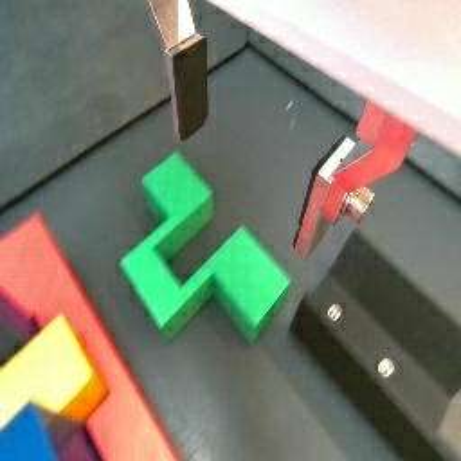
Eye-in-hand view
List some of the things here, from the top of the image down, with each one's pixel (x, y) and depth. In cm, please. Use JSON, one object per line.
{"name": "green puzzle block", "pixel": [245, 280], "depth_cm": 24.0}
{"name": "black metal bracket", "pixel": [386, 344], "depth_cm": 24.3}
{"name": "yellow block", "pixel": [53, 373], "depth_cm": 15.4}

